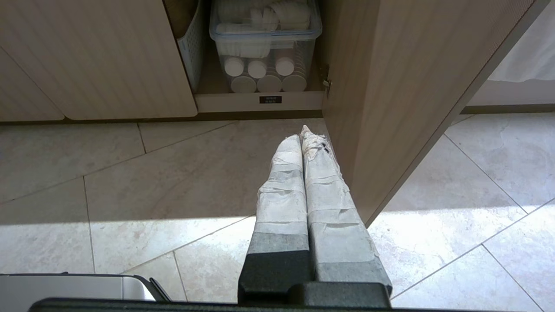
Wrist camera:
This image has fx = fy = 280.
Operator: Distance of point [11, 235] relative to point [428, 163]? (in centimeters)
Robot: It's about 120.8 cm.
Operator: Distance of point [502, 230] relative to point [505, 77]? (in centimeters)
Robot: It's about 45.0 cm.
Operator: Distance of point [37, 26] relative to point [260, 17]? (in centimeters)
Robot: It's about 54.3 cm.
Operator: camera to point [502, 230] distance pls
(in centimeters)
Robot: I'd estimate 75.9 cm.
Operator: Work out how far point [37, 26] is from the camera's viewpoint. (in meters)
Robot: 0.638 m, roughly.
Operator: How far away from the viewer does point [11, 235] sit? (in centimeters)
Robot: It's 73.3 cm away.
